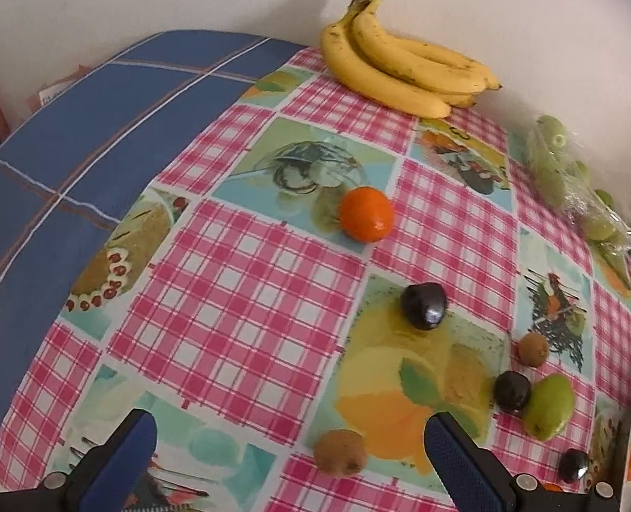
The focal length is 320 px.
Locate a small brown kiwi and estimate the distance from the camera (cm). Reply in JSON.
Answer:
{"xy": [341, 452], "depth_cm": 13.1}

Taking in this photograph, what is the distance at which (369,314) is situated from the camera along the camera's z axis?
198 mm

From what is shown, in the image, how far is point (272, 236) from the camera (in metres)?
0.22

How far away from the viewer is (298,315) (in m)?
0.19

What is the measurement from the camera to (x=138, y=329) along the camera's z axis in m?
0.17

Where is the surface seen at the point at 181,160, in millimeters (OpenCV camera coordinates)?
(-108, -84, 246)

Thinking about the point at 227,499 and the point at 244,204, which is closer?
the point at 227,499

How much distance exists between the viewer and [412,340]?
0.19 metres

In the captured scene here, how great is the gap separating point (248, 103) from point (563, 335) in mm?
367

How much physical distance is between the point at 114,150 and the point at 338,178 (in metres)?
0.20

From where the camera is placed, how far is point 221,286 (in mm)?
192

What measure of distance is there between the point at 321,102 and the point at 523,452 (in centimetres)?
36.3

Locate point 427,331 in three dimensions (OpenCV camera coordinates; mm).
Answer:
(74, 47, 199)

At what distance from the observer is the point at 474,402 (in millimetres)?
178

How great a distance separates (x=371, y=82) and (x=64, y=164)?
324 millimetres

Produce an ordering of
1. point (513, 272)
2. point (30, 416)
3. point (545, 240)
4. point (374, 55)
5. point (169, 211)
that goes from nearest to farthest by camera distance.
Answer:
point (30, 416) → point (169, 211) → point (513, 272) → point (545, 240) → point (374, 55)

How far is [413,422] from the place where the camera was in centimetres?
16.6

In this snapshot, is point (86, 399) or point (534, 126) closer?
point (86, 399)
